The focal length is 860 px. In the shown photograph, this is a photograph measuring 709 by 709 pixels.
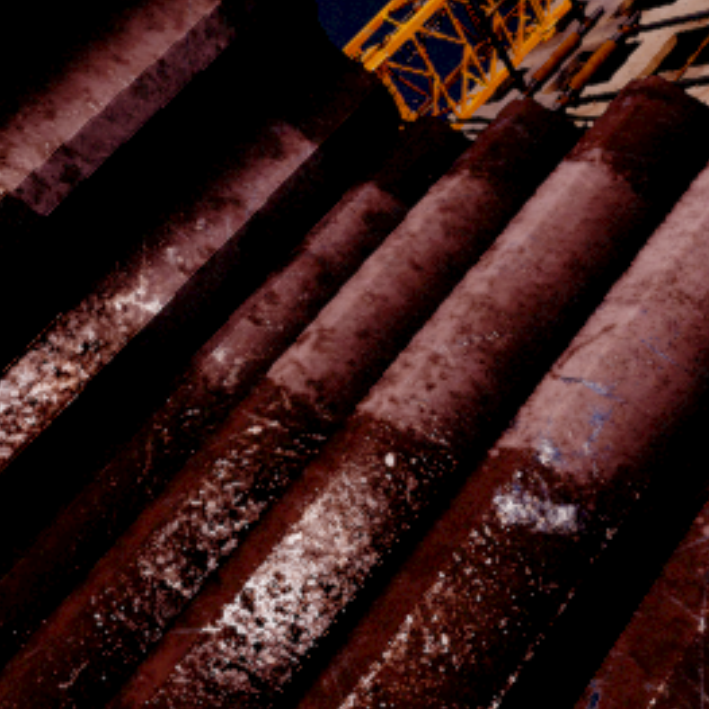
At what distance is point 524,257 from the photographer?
216 cm

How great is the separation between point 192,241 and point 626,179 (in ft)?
4.73

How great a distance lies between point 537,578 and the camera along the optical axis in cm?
146

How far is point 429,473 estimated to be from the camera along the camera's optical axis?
6.28 feet

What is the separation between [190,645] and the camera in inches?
70.1

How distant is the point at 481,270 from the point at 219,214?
1173 millimetres

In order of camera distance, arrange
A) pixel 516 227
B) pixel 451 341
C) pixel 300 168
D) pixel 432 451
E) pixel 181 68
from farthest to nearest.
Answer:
pixel 300 168
pixel 181 68
pixel 516 227
pixel 451 341
pixel 432 451

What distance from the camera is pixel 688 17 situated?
3722mm

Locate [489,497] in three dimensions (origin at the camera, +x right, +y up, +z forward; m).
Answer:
(0.25, -0.26, 1.54)

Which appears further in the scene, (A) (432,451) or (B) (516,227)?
(B) (516,227)

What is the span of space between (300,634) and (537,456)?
2.09 ft

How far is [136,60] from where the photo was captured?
288 cm

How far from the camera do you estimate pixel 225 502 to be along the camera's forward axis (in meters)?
2.27

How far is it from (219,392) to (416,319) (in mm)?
699

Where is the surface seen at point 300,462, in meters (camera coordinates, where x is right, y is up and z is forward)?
(-0.13, -0.29, 2.31)

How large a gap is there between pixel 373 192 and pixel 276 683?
72.4 inches

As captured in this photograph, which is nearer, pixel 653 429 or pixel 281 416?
pixel 653 429

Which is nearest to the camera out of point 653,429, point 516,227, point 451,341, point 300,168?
point 653,429

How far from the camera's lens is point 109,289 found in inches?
116

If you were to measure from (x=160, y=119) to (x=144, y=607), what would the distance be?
59.7 inches

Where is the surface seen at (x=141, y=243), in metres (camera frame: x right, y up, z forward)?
(-0.65, 0.32, 3.02)

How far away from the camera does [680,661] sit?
3.48 feet
